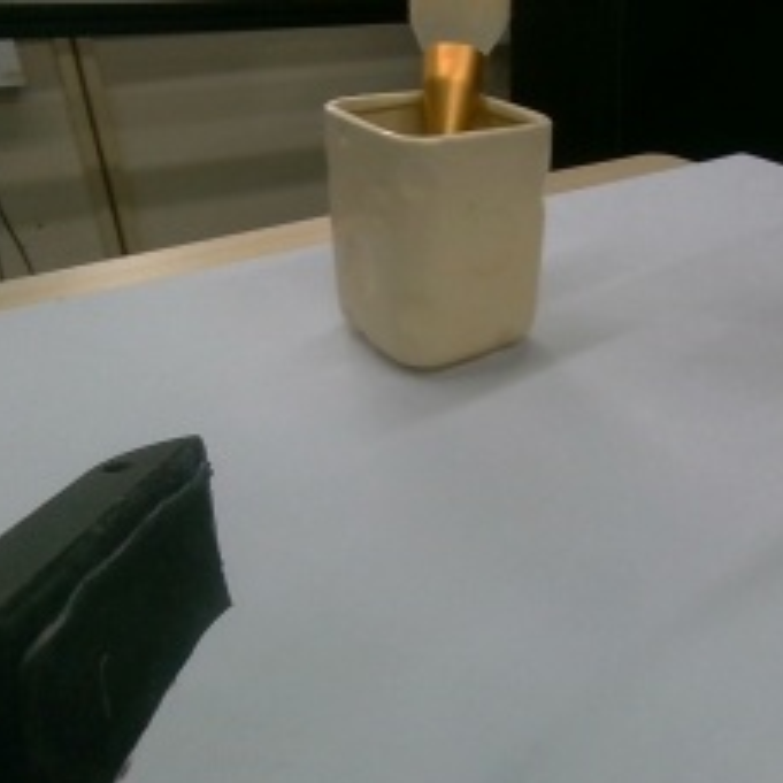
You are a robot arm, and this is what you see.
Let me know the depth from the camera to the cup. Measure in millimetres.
307
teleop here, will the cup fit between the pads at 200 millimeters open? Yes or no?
yes
